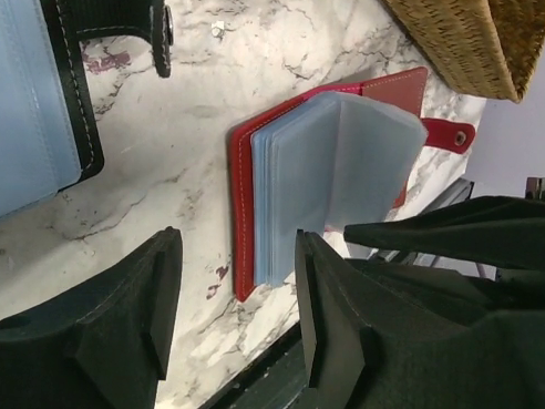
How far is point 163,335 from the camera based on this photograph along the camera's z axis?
12.3 cm

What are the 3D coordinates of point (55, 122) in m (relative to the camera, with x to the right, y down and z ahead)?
(-0.061, -0.023, 0.118)

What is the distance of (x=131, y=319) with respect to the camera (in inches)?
3.63

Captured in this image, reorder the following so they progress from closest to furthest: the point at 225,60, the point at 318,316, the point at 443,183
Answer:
the point at 318,316 < the point at 225,60 < the point at 443,183

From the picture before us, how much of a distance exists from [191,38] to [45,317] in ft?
0.381

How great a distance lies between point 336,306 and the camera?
0.085m

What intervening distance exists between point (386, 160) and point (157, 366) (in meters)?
0.164

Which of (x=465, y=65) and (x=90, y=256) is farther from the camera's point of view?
(x=465, y=65)

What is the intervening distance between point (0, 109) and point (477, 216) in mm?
196

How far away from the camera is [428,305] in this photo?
0.623ft

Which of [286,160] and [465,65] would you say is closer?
[286,160]

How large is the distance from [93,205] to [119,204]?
1.0cm

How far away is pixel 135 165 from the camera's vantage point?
0.519ft

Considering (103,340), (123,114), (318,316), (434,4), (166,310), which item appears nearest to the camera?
(103,340)

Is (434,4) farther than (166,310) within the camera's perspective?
Yes

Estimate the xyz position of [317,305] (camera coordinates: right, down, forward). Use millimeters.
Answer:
(11, 24, 106)

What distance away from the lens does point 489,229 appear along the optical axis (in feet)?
0.564

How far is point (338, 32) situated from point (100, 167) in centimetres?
15.7

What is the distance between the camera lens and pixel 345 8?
0.765ft

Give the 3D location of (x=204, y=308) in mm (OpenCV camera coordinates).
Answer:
(-36, 54, 229)

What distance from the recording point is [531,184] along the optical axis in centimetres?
21.3

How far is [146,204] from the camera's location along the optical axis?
17.0 centimetres

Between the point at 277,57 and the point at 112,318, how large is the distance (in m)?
0.155
